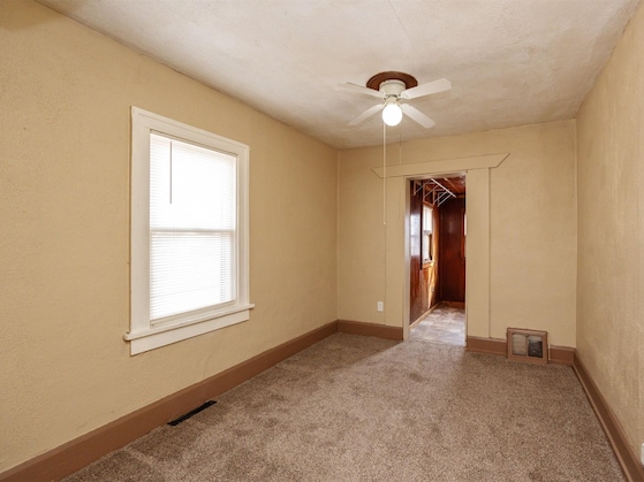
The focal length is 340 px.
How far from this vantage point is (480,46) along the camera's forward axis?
6.87 ft

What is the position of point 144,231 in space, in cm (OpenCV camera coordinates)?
(-117, -6, 230)

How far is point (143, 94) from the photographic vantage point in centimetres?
230

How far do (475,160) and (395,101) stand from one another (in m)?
1.74

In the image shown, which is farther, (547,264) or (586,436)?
(547,264)

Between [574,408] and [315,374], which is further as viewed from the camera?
[315,374]

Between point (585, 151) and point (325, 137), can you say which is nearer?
point (585, 151)

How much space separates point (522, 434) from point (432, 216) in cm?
442

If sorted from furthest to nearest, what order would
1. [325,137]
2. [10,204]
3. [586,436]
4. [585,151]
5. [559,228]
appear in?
[325,137]
[559,228]
[585,151]
[586,436]
[10,204]

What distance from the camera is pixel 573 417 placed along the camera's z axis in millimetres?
2317

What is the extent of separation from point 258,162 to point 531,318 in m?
3.28

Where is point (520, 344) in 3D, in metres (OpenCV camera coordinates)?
(2.12, 1.10, 3.50)

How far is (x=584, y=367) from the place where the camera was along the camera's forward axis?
2.81 m

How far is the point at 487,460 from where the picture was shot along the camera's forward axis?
1905 millimetres

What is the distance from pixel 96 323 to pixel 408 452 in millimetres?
2008

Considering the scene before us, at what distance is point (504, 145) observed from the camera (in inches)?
144

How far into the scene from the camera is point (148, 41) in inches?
84.9

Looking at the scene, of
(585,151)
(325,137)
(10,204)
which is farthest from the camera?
(325,137)

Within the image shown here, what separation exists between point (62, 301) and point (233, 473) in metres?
1.32

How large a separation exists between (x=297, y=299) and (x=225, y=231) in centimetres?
129

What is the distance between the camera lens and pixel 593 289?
8.41 feet

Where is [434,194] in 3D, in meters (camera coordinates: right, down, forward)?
(2.10, -0.86, 6.15)

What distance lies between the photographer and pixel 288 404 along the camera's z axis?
8.59ft
